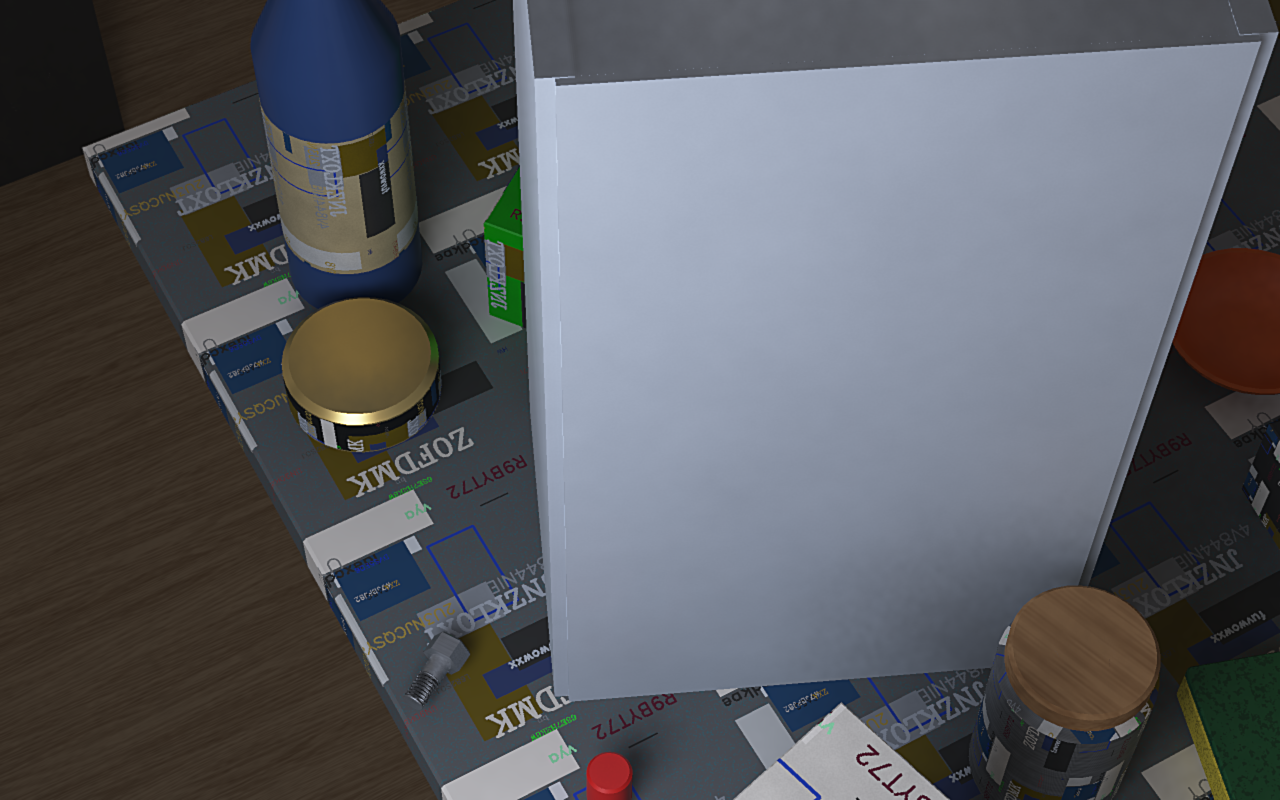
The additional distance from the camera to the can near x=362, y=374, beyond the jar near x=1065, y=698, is 201 mm.
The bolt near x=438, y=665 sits 1193 mm from the camera.
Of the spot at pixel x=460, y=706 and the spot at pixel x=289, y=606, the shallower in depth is the spot at pixel x=460, y=706.
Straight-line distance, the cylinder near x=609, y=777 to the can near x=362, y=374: 270 mm.
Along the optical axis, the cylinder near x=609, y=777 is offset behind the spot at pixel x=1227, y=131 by 270 mm.
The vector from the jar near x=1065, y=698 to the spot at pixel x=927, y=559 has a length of 95 mm.
